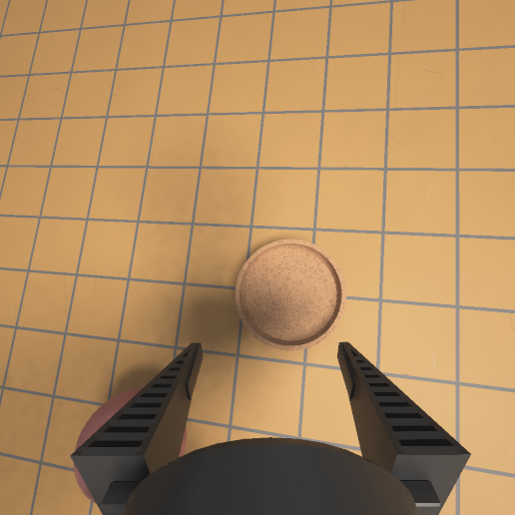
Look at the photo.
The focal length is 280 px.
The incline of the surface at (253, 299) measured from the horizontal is 0°.
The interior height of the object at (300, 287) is 0.9 centimeters.
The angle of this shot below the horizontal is 74°.
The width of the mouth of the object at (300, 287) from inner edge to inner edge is 7.6 centimeters.
